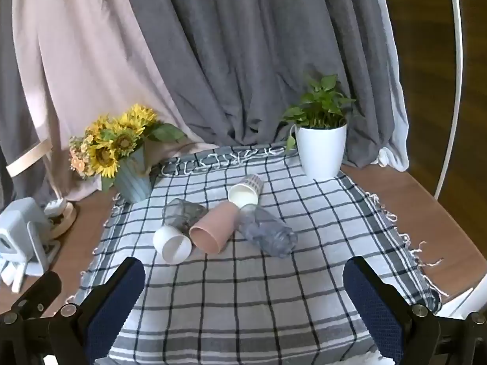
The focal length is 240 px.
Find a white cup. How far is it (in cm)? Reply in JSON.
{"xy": [172, 244], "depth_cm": 45.4}
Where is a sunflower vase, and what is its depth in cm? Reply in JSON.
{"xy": [133, 178], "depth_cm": 64.7}
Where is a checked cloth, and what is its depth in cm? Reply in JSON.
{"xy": [240, 291], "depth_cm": 40.2}
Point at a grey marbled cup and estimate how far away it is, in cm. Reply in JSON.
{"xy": [182, 214], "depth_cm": 55.6}
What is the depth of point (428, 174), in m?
0.514
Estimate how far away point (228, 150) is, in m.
0.786
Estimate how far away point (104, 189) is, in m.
0.571
